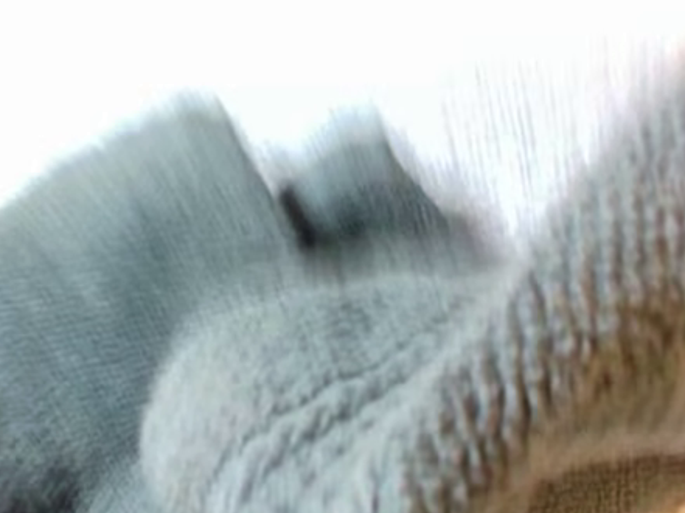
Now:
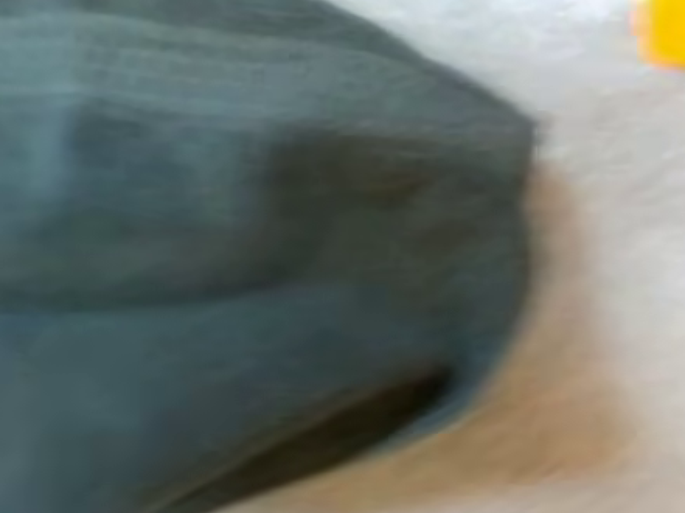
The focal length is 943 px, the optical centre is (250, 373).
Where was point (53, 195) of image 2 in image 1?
out of view
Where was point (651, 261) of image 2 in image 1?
out of view
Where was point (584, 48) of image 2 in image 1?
out of view
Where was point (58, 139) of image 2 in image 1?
out of view
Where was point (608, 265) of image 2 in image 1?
out of view
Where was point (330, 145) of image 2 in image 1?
out of view
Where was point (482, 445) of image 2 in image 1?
out of view
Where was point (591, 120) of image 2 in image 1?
out of view
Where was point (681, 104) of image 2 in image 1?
out of view
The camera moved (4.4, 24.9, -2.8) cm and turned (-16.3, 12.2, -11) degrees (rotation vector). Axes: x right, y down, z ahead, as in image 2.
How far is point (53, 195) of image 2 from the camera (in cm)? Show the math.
Same point in image 1: out of view, so can't triangulate
Depth: about 18.8 cm
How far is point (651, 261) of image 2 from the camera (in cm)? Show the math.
Same point in image 1: out of view, so can't triangulate
Depth: about 29.1 cm
